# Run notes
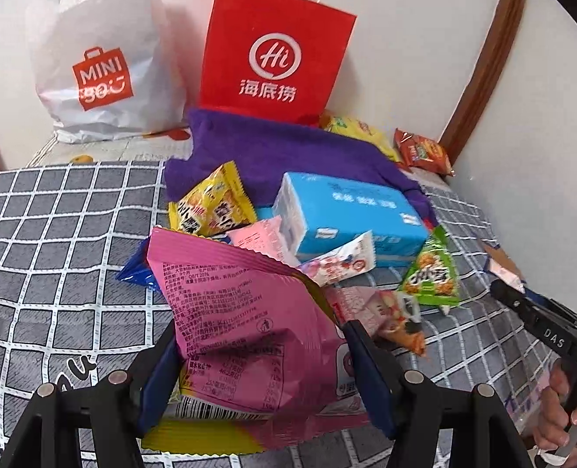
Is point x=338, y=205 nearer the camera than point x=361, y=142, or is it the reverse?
point x=338, y=205
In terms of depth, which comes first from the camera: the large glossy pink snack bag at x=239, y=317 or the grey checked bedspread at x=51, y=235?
the large glossy pink snack bag
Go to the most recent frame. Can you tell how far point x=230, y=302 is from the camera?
around 0.093 m
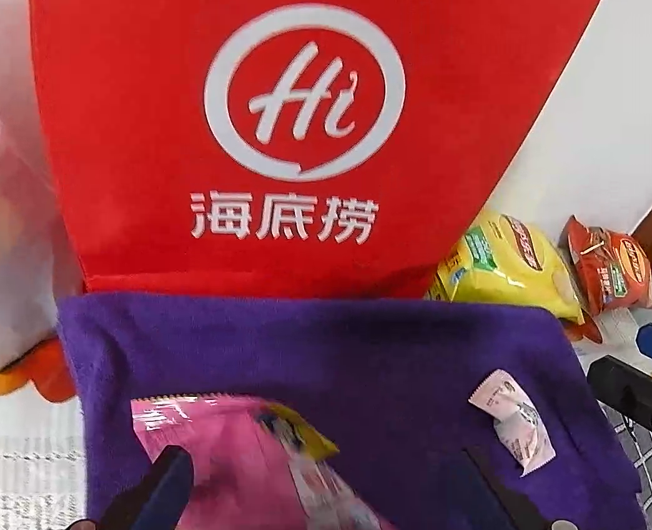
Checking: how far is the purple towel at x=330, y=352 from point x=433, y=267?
around 0.086 m
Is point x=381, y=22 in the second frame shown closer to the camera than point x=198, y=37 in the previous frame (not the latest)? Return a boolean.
true
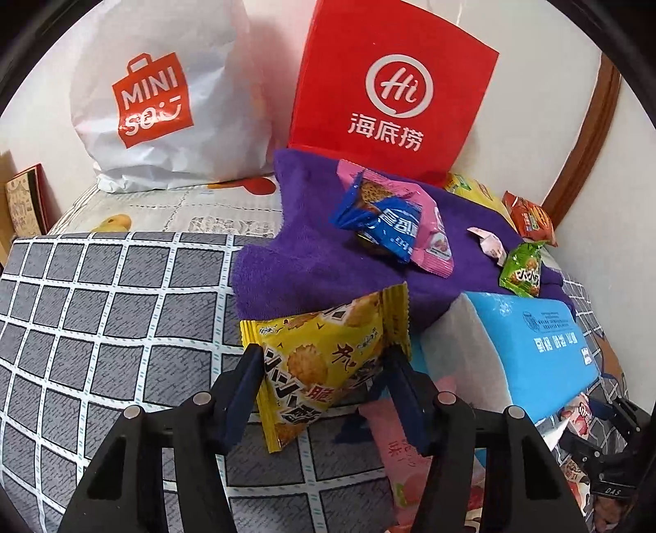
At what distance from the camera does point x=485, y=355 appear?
around 0.104 m
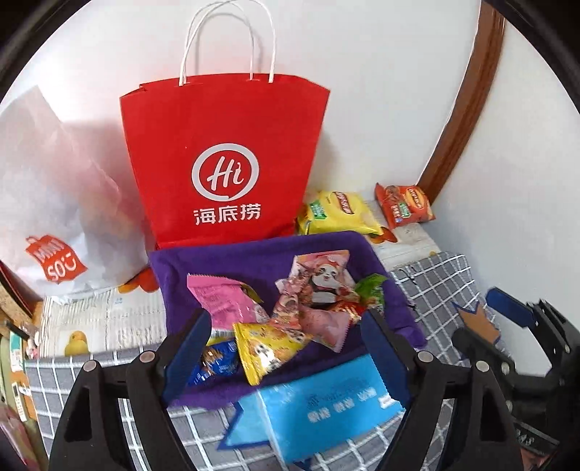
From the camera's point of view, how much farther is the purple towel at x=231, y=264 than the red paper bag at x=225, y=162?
around 0.091 m
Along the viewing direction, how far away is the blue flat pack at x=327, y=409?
around 0.178 m
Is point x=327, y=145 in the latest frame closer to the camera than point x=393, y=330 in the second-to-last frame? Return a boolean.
false
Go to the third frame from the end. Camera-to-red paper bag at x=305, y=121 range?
around 0.159 m
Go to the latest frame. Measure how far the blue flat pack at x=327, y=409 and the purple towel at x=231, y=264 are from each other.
around 0.242 m
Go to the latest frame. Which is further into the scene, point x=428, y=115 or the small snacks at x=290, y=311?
point x=428, y=115
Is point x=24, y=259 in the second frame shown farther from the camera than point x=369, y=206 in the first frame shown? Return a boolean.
false
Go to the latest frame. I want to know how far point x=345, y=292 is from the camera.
around 0.277 m
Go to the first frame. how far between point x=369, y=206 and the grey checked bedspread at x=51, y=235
around 0.328 m
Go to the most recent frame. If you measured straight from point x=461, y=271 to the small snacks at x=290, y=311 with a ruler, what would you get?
around 0.470 m
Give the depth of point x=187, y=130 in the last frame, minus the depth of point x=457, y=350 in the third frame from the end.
-0.058 m
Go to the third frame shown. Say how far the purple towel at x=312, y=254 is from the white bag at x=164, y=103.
around 0.219 m
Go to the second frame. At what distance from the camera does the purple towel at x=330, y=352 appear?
around 0.229 m
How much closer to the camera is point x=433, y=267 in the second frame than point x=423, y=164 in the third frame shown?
0.045 m
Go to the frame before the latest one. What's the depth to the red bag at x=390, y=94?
around 0.224 m
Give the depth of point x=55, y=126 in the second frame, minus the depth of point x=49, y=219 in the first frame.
-0.079 m
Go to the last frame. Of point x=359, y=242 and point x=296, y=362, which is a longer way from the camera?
point x=359, y=242
